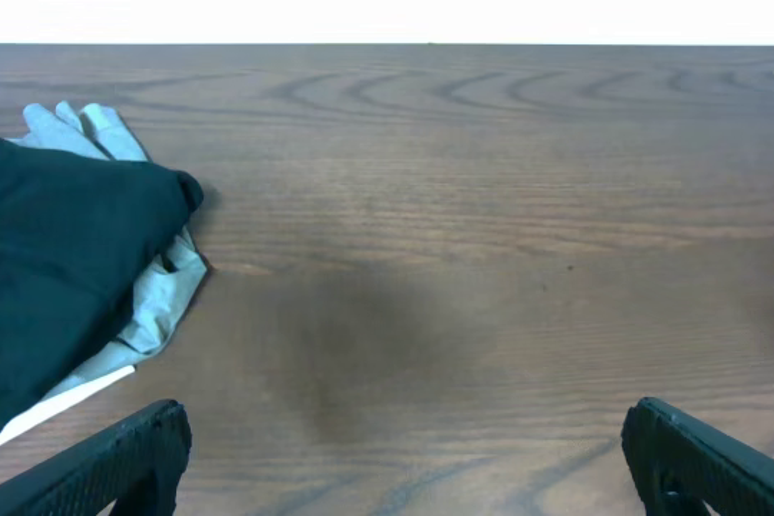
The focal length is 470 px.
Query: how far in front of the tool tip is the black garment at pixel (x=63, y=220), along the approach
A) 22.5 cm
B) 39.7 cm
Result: A
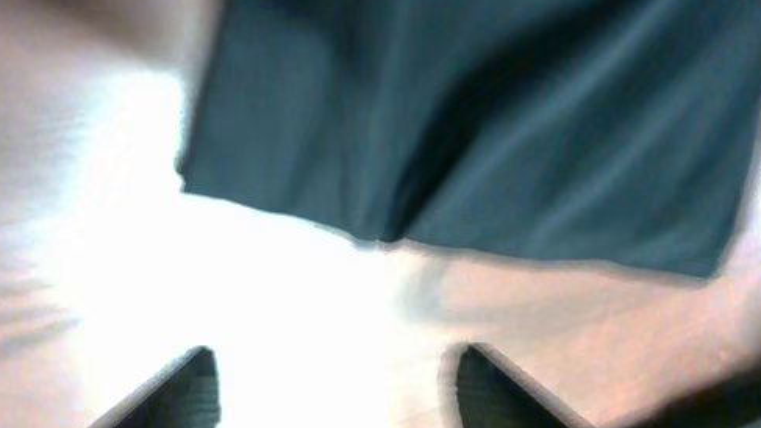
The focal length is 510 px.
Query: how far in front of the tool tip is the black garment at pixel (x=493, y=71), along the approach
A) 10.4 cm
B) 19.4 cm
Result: A
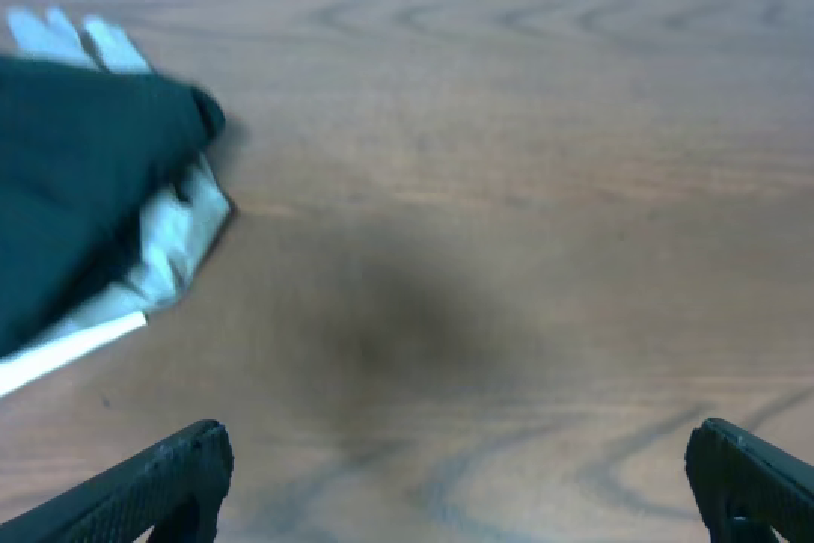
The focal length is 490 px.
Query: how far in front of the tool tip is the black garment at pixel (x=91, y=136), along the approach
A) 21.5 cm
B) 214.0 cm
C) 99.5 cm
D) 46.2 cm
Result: A
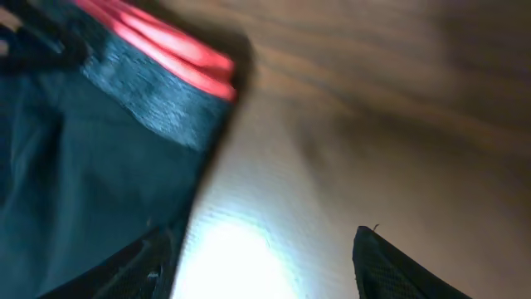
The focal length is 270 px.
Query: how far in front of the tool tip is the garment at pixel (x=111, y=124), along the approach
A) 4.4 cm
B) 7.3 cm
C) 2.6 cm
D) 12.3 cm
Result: D
